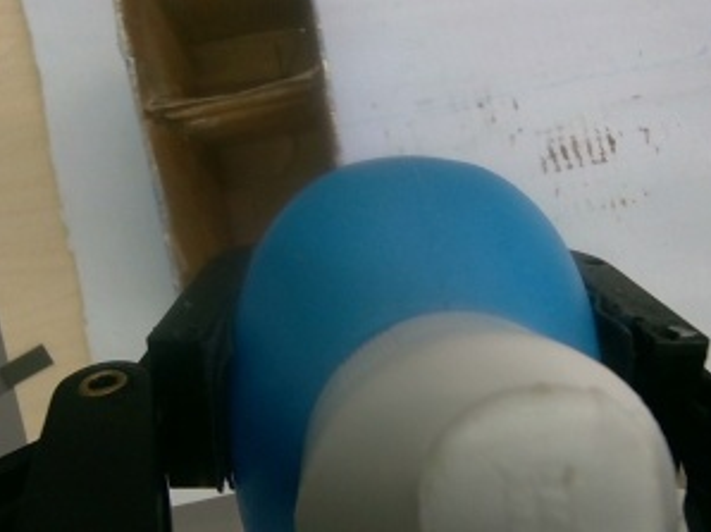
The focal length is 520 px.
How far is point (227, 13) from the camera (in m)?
0.391
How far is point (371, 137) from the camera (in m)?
0.452
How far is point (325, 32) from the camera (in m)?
0.446
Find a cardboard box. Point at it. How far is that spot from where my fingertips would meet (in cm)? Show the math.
Where the fingertips would meet: pixel (395, 280), depth ≈ 11.4 cm
Cardboard box: pixel (215, 15), depth ≈ 39.3 cm
Forward = object depth − fingertip depth = 39.3 − 11.4 = 27.9 cm
Right of the fingertips ≈ -11.3 cm
Down from the fingertips ≈ -18.3 cm
Straight-line distance = √(forward² + right² + down²) = √(27.9² + (-11.3)² + (-18.3)²) = 35.2 cm
